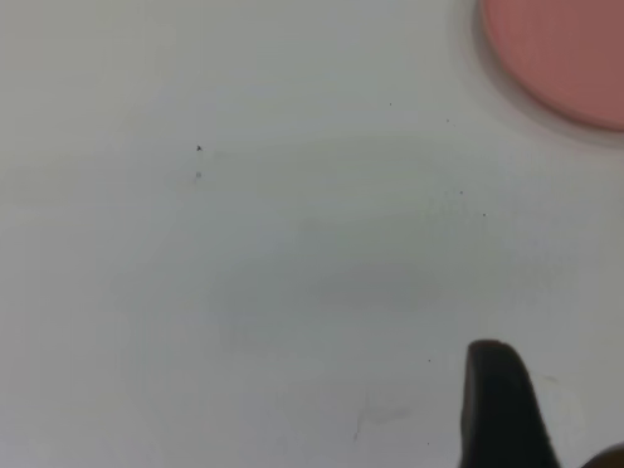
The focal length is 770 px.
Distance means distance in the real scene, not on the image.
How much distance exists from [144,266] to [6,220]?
0.091 meters

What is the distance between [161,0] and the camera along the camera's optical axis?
0.548m

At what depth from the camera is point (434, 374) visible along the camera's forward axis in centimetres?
41.8

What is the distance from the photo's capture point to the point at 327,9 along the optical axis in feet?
1.758

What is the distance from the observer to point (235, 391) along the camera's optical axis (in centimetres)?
42.0

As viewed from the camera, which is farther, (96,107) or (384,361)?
(96,107)

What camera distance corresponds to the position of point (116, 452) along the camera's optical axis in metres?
0.411

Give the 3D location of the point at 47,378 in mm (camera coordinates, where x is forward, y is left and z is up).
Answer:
(431, 144, -78)

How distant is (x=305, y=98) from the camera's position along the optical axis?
503mm

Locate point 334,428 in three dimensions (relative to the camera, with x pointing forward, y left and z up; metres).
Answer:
(0.408, -0.012, -0.102)

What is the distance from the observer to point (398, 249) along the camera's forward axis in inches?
17.82

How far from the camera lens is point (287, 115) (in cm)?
49.8

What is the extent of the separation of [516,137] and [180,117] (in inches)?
8.49

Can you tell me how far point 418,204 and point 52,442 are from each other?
24.2 centimetres

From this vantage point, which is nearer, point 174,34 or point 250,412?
point 250,412

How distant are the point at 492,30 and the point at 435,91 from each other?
55mm

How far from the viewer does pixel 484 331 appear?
428 mm

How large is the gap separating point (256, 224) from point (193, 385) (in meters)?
0.102

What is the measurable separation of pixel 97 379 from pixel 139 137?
157 mm

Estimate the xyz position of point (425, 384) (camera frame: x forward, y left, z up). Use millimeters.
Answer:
(416, -61, -81)
